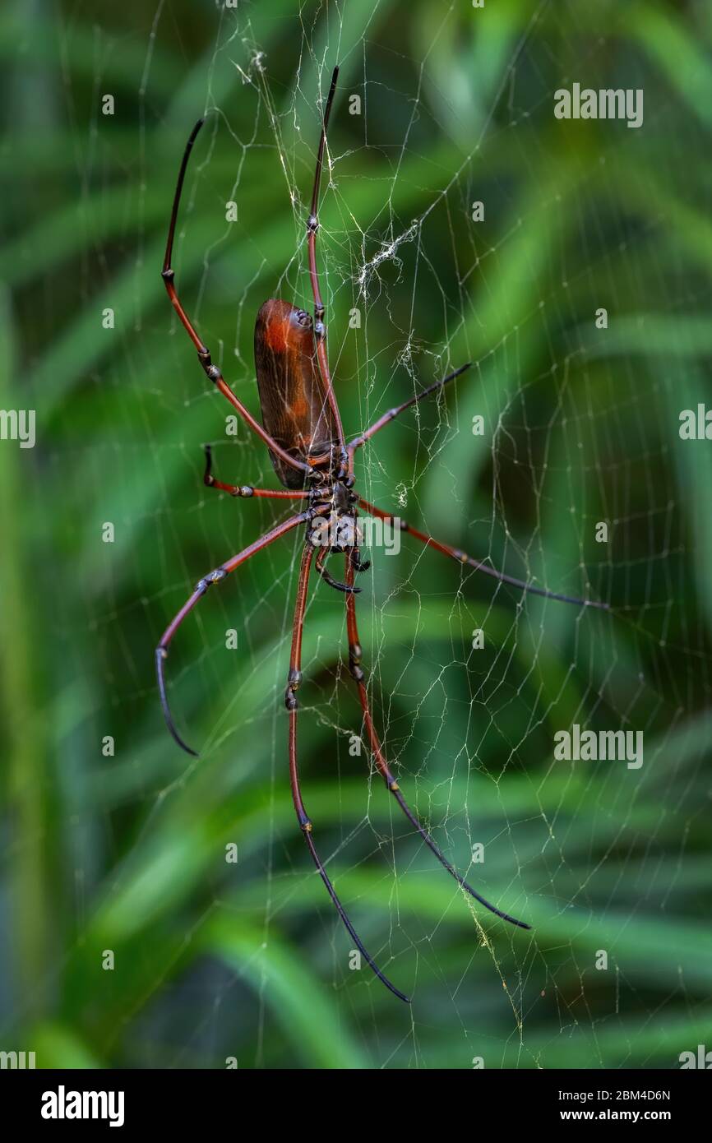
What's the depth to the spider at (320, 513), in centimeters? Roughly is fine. 25 centimeters
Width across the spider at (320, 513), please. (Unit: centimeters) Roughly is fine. 7 centimeters
